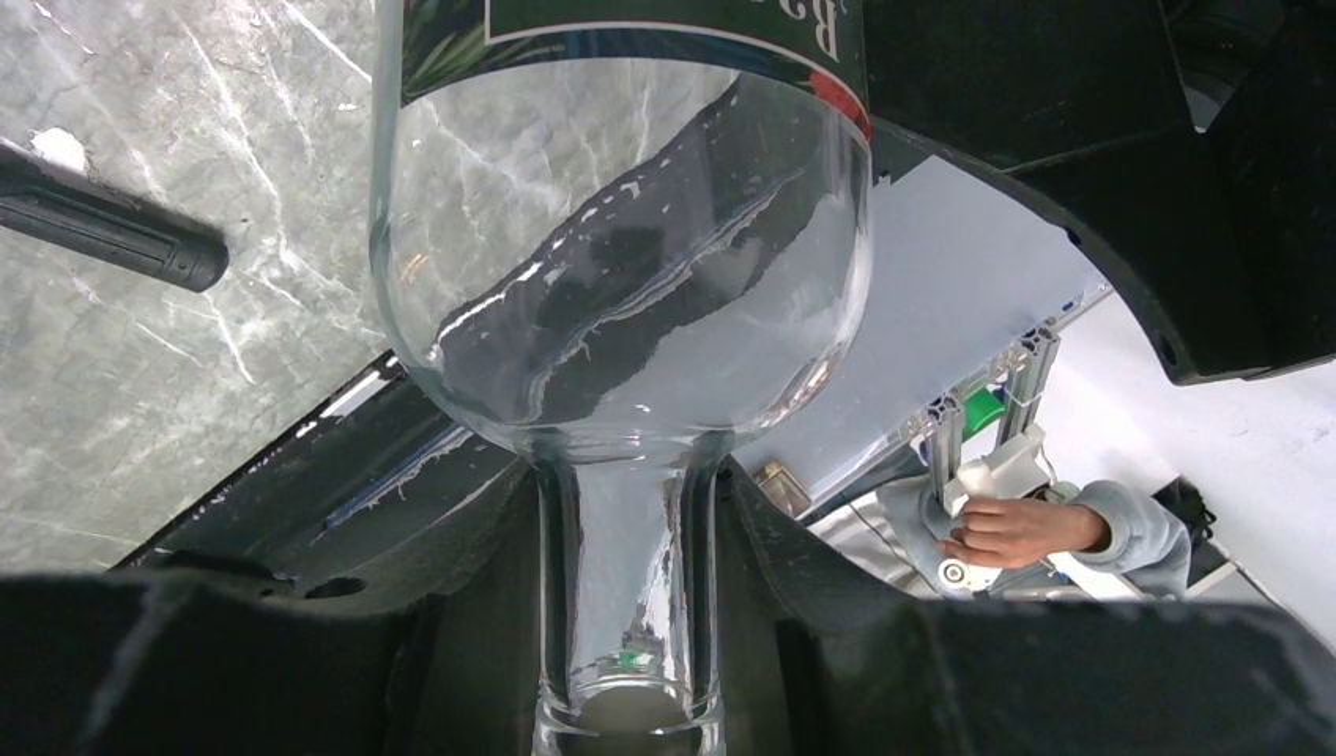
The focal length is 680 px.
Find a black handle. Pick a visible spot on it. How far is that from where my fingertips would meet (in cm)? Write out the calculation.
Where the fingertips would meet: at (638, 462), depth ≈ 14.9 cm
Black handle: at (52, 211), depth ≈ 18.4 cm
Ahead = object depth − fingertip depth = 18.4 − 14.9 = 3.5 cm
Right of the fingertips ≈ -16.2 cm
Down from the fingertips ≈ -6.4 cm
Straight-line distance = √(ahead² + right² + down²) = √(3.5² + (-16.2)² + (-6.4)²) = 17.8 cm
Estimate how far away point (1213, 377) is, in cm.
12.9
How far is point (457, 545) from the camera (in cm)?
8.9
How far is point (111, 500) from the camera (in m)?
0.280
